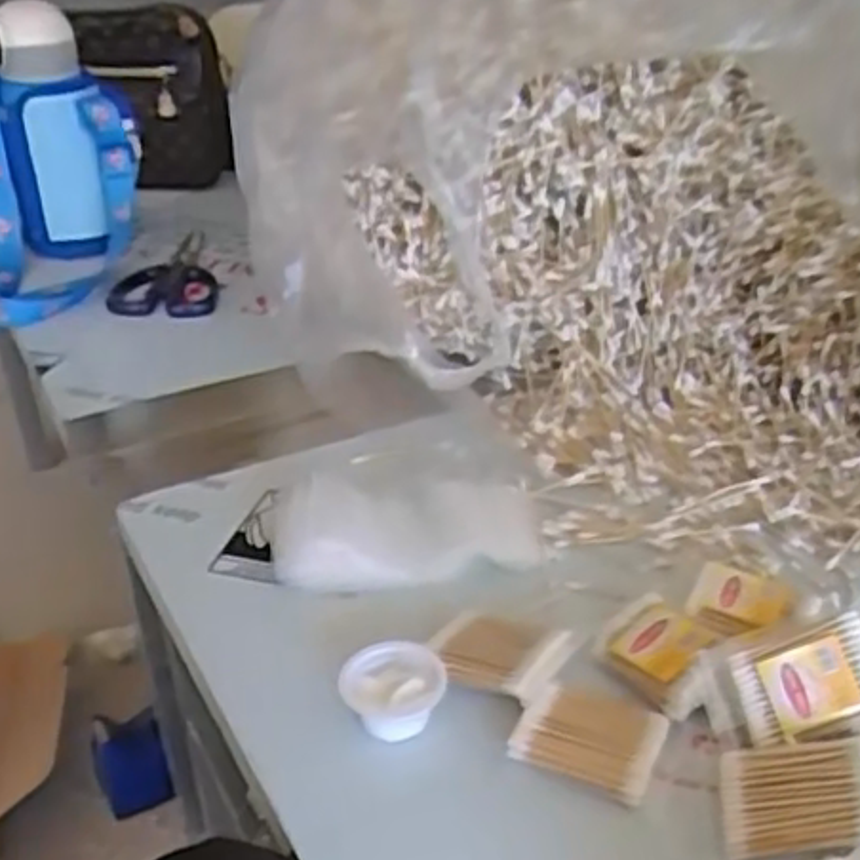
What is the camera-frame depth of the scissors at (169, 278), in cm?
98.2
